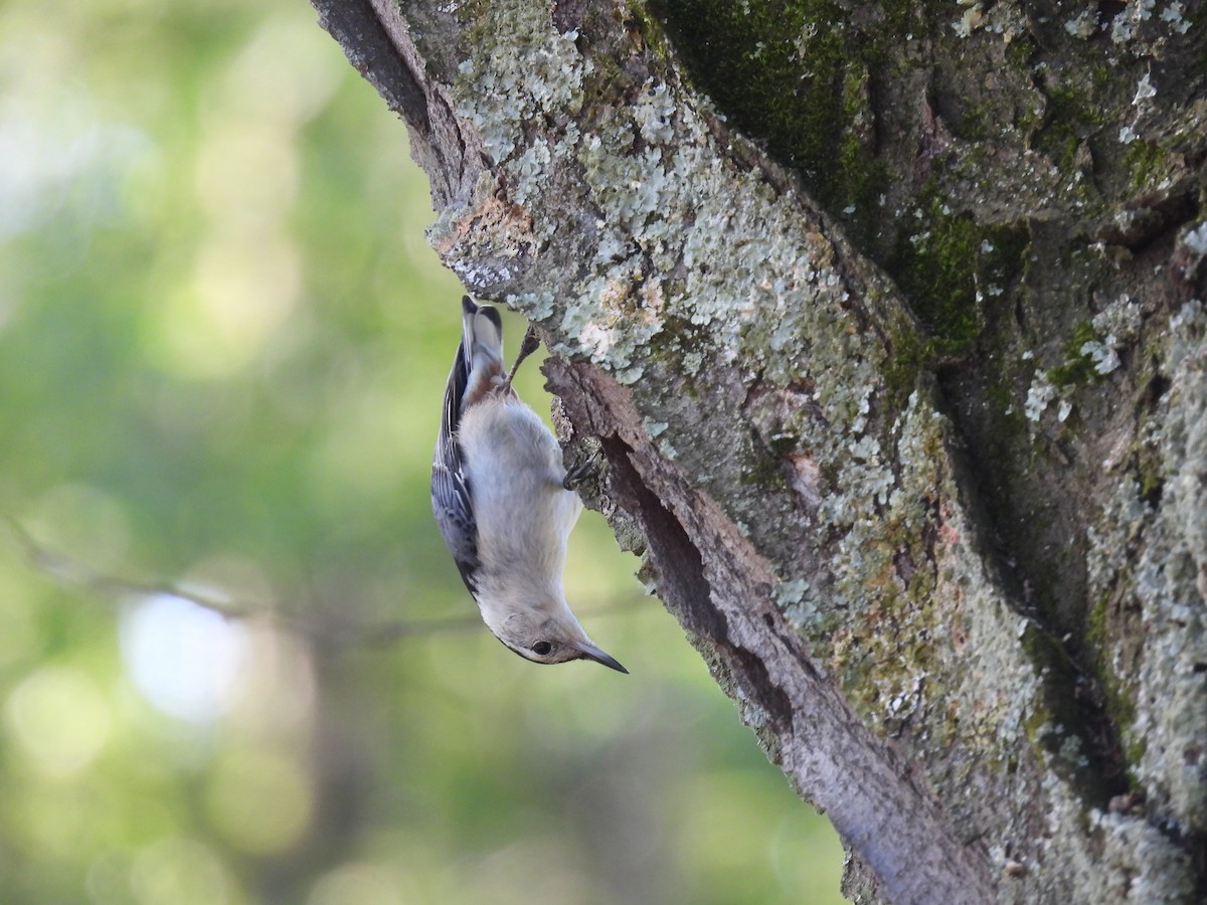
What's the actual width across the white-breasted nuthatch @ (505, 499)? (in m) 0.045 m
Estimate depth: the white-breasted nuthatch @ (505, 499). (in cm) 52.3 cm
